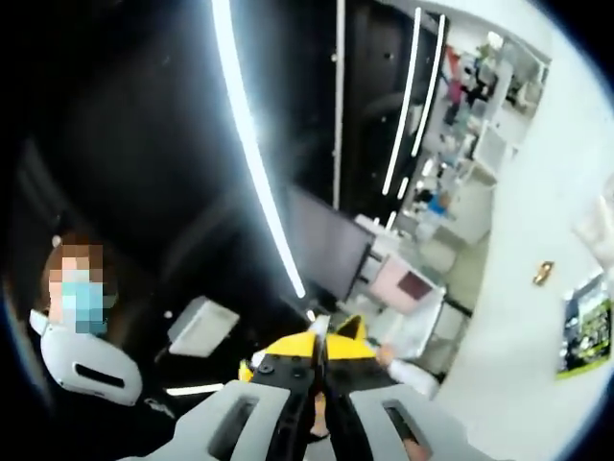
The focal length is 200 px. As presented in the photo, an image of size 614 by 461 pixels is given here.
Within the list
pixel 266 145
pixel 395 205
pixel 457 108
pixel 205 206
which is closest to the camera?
pixel 205 206

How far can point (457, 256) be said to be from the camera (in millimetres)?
3045

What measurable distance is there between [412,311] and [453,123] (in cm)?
497.0

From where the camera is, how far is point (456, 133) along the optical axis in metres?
3.576

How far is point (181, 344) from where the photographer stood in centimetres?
193.5

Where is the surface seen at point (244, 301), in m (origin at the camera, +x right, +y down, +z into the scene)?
(-1.270, 1.013, 3.152)

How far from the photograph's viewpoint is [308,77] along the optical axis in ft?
6.530

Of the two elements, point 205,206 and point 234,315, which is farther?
point 234,315

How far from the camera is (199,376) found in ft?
9.616

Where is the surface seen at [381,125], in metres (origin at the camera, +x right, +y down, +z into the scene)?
(1.286, -2.415, 3.645)

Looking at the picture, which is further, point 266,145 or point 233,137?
point 266,145

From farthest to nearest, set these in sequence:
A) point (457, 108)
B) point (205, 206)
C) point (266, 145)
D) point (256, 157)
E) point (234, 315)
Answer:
point (457, 108)
point (234, 315)
point (266, 145)
point (205, 206)
point (256, 157)

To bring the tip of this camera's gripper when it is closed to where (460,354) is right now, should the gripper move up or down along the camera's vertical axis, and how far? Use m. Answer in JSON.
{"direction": "down", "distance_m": 0.284}

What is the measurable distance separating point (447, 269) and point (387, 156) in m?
2.986

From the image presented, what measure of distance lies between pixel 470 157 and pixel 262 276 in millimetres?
3525

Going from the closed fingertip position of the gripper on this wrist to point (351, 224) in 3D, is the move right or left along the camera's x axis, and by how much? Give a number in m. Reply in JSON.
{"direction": "right", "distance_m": 0.083}

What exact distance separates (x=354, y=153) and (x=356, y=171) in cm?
49.0

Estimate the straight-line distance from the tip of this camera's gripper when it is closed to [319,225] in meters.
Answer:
0.609

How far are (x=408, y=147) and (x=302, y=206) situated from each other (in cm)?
514.0

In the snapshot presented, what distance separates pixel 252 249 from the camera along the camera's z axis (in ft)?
9.146

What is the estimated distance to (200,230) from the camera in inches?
78.08

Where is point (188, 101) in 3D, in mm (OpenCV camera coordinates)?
(-1143, -1212, 1180)

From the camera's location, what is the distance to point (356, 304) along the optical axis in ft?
16.603

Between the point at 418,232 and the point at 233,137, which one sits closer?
the point at 233,137

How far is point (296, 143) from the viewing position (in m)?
2.528

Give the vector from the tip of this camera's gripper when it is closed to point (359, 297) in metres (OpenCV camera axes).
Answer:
(1.017, 1.421, 4.992)

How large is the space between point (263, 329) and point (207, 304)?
86.96 inches
